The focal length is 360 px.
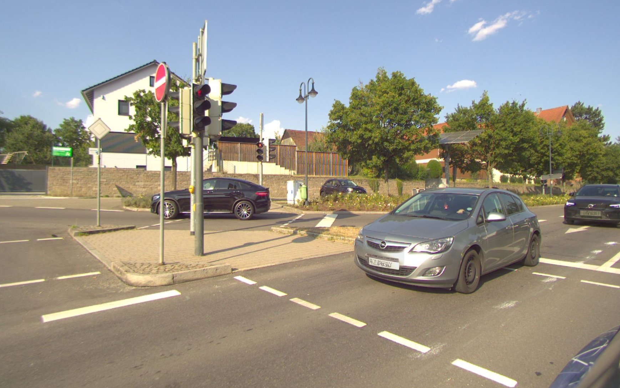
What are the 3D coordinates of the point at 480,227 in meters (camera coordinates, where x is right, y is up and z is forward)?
(2.51, -0.47, 5.34)

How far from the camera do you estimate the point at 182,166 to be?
112 ft

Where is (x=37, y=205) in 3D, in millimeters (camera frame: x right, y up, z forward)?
(-13698, -560, 17416)

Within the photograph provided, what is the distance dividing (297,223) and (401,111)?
10.5 meters

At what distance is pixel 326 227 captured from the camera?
10462 mm

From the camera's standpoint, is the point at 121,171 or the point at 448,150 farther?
the point at 121,171

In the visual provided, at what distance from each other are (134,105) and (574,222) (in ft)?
64.6

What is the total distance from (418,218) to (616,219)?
40.2 ft

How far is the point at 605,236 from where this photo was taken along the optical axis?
10.6m

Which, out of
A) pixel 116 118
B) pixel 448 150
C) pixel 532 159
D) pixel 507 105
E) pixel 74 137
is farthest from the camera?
pixel 74 137

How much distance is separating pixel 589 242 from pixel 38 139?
62.0m

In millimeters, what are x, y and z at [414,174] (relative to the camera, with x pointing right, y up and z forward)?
(12422, 2240, 42664)

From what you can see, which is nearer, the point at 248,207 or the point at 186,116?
the point at 186,116

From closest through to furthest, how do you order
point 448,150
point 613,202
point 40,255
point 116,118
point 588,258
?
1. point 40,255
2. point 588,258
3. point 613,202
4. point 448,150
5. point 116,118

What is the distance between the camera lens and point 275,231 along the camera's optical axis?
10255 mm

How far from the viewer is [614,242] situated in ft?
31.3

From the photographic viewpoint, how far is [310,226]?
10.6m

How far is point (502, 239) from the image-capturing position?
565cm

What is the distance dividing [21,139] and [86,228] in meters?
52.8

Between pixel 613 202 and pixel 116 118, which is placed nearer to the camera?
pixel 613 202

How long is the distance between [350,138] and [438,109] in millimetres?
5375

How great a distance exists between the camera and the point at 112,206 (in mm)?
17713

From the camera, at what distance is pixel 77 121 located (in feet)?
240
